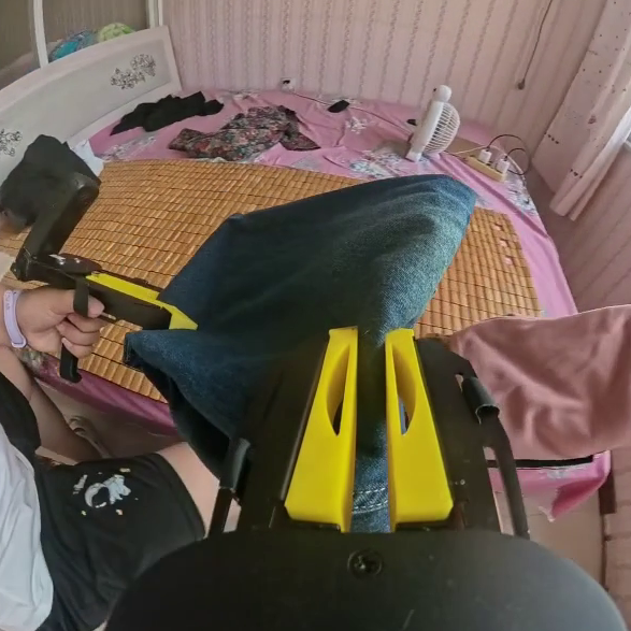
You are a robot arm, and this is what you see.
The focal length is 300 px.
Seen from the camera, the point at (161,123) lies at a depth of 129.6 centimeters.
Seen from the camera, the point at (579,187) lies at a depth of 102.0 centimeters.
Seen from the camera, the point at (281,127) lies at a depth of 110.7 centimeters.
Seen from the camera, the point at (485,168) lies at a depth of 101.8 centimeters.
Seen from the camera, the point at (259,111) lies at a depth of 118.0 centimeters.
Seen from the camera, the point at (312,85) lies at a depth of 160.0 centimeters.
